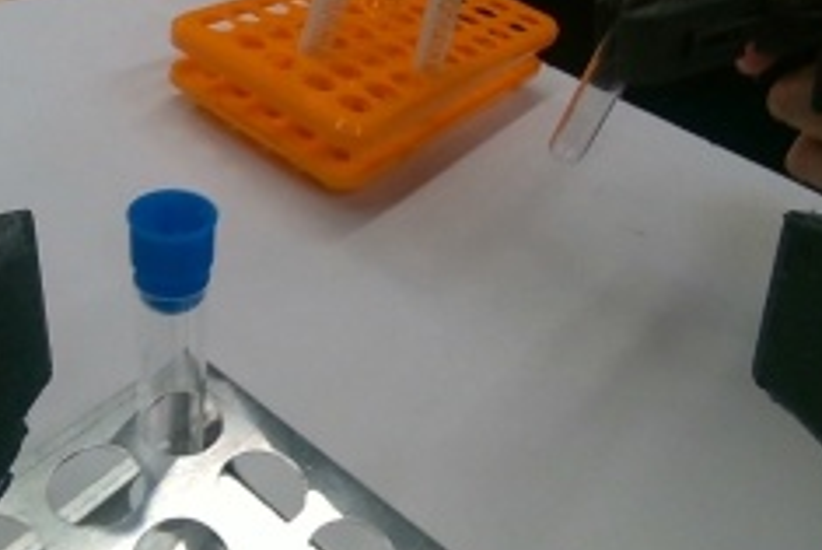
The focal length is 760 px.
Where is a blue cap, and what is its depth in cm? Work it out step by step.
Position in the image: (169, 215)
Endpoints: (171, 190), (171, 310)
Span in the image = 310 - 190 = 120 px
Real span ≈ 2.2 cm
Distance = focal length × real span / span in the image = 760 × 2.2 / 120 = 13.9 cm
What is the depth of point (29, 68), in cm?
40.8
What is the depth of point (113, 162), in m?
0.359
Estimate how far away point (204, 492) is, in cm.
15.6
